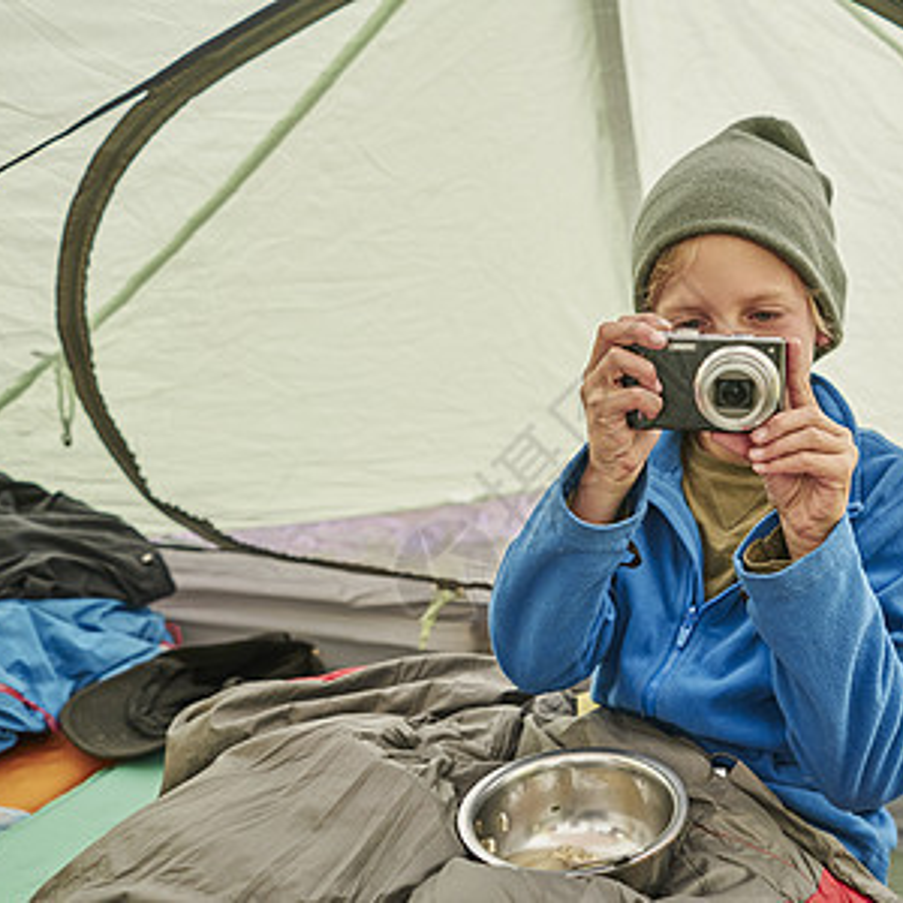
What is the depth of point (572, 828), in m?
0.965
